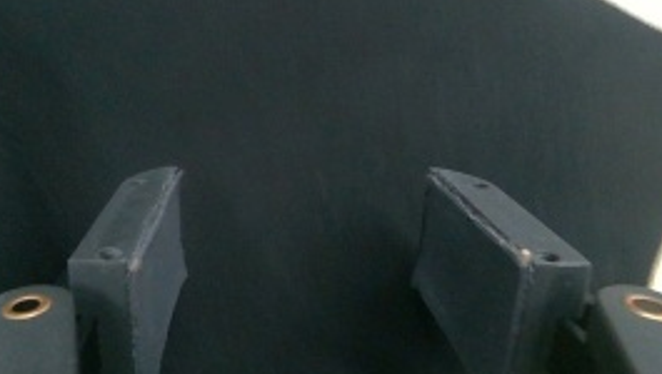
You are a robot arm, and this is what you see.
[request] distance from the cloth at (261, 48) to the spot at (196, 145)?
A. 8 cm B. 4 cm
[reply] B
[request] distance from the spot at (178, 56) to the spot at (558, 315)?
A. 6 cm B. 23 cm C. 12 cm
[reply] C
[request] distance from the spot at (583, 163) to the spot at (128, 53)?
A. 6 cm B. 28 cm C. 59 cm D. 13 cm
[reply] D
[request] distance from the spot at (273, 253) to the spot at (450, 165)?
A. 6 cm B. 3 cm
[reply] A
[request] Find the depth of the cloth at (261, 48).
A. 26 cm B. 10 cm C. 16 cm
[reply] C
